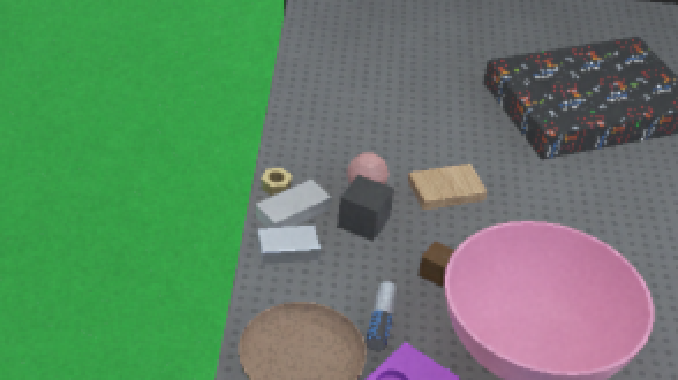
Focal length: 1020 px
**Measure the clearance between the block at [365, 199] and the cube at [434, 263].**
around 2 inches

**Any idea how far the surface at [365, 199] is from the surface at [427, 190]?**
around 3 inches

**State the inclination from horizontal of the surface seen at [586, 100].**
around 0°

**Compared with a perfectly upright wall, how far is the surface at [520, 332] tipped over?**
around 90°

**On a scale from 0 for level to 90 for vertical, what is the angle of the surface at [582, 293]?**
around 50°

